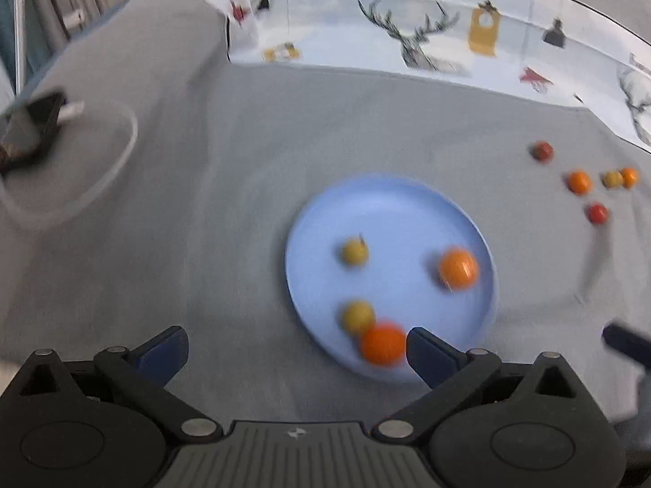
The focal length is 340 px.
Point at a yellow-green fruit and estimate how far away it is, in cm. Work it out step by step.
Pixel: (357, 316)
Opposite edges: (344, 330), (370, 304)
Apparent span = √((370 − 344)² + (330 − 304)²) = 37 px
Physical span ≈ 2.9 cm
Distance from the camera = focal length × physical span ÷ apparent span = 340 × 2.9 ÷ 37 = 26.6 cm
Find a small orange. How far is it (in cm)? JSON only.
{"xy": [382, 345], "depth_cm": 24.2}
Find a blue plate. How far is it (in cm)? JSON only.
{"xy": [405, 221], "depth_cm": 32.0}
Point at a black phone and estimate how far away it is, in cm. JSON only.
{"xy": [29, 125], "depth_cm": 17.6}
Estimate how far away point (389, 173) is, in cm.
36.3
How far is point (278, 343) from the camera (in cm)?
27.1
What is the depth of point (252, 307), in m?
0.287
